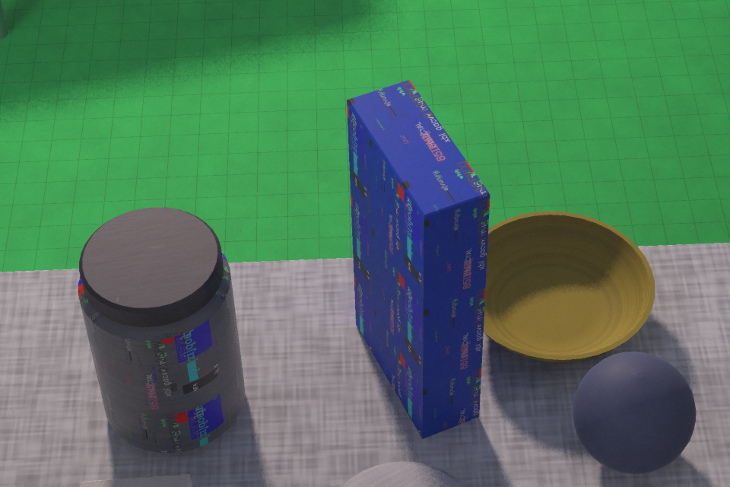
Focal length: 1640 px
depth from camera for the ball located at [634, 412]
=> 869 millimeters
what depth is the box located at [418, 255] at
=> 825 millimeters
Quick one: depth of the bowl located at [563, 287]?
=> 1002 millimeters
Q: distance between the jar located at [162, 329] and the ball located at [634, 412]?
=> 252 millimeters
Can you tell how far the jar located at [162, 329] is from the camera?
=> 850 millimeters
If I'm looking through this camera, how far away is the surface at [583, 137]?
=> 2030 millimeters
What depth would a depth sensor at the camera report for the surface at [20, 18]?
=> 2208 millimeters
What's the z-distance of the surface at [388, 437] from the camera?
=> 935 millimeters
